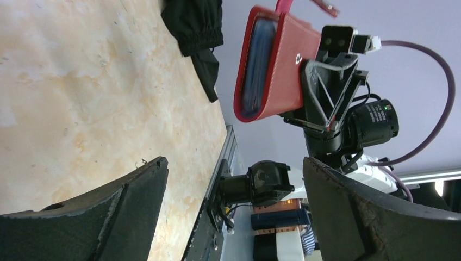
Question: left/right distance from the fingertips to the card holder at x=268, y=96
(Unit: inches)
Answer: right by 1 in

